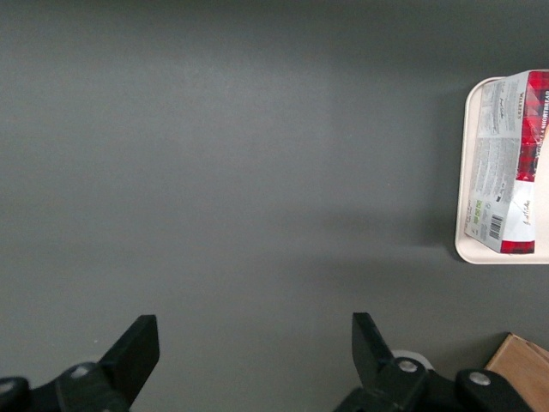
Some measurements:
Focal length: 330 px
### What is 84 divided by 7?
It's 12

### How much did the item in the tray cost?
I can't tell its price from the photo.

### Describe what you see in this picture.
A white and red printed package sits in a pale tray on a plain grey surface, with black gripper fingers and the corner of a brown object along the bottom edge.

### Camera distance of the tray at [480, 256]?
~49.7 cm

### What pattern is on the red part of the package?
A plaid or tartan check

